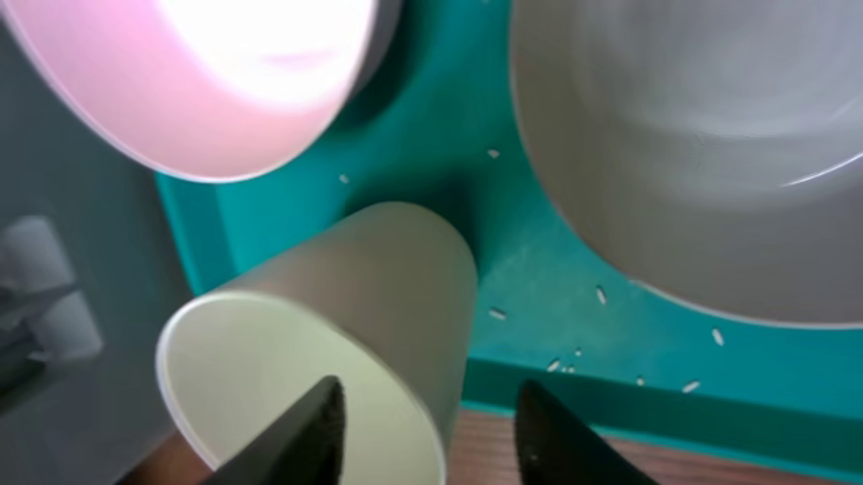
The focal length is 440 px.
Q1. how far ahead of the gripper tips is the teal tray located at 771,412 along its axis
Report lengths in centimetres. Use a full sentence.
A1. Moving straight along its axis, the tool tip reaches the level of the teal tray located at 771,412 after 4.6 cm.

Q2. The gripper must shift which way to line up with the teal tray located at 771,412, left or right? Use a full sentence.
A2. Relative to the gripper, the teal tray located at 771,412 is on the right.

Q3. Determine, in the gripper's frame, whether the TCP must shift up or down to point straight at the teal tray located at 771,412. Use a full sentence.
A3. In the tool frame, the vertical direction toward the teal tray located at 771,412 is down.

